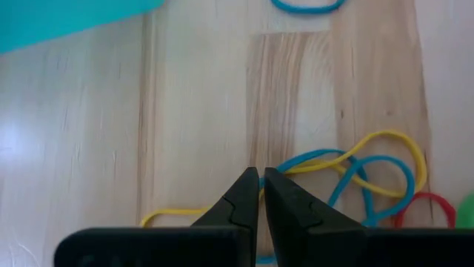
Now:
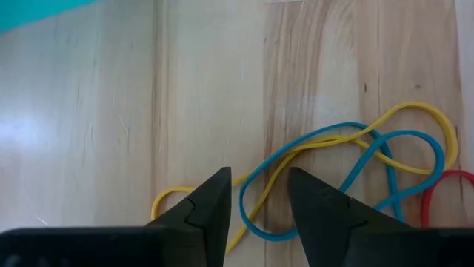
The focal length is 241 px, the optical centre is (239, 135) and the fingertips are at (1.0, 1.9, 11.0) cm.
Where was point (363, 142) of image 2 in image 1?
[342, 167]
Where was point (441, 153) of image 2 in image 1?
[412, 177]
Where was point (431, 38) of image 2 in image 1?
[399, 68]
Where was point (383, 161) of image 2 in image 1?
[360, 184]
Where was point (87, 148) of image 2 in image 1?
[72, 172]
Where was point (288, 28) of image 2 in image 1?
[269, 58]
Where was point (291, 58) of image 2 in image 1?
[272, 86]
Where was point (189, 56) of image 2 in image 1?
[176, 83]
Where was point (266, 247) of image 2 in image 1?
out of view
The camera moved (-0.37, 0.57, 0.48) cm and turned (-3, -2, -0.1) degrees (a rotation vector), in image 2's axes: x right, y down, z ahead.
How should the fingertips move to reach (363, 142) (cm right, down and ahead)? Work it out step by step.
In image 1: (342, 167)
Lens distortion: small
With the camera's turn undone = (342, 167) rotated by (3, 2, 0.1) degrees = (351, 155)
Parallax in y = 155 − 142 = 13 px
Pixels from centre = 155 − 135 = 20 px
Depth = (focal length × move down − pixels from centre × move ahead) ÷ parallax = (241 × 0.57 − 20 × 0.48) ÷ 13 = (137.37 − 9.6) ÷ 13 = 127.77 ÷ 13 = 9.8 cm
Right of the camera = (x − centre x) × depth ÷ focal length = (363 − 239) × 9.8 ÷ 241 = 5.0 cm
Down from the camera = (y − centre y) × depth ÷ focal length = (142 − 135) × 9.8 ÷ 241 = 0.3 cm
Offset = (right, down, depth) − fingertips = (5.0, 0.3, 9.8) − (1.0, 1.9, 11.0) = (4.0, -1.6, -1.2) cm
Would the fingertips close on that exact spot? no
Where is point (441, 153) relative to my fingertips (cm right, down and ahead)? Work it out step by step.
In image 1: (412, 177)
Lens distortion: small
With the camera's turn undone = (412, 177) rotated by (3, 2, 0.1) degrees = (424, 165)
Parallax in x = 424 − 441 = -17 px
Pixels from centre = 424 − 239 = 185 px
Depth = (focal length × move right − pixels from centre × move ahead) ÷ parallax = (241 × (-0.37) − 185 × 0.48) ÷ (-17) = (-89.17 − 88.8) ÷ (-17) = -177.97 ÷ (-17) = 10.5 cm
Right of the camera ≈ 9.0 cm
Down from the camera ≈ 0.8 cm
Offset = (right, down, depth) − fingertips = (9.0, 0.8, 10.5) − (1.0, 1.9, 11.0) = (8.0, -1.1, -0.5) cm
Would the fingertips close on that exact spot? no
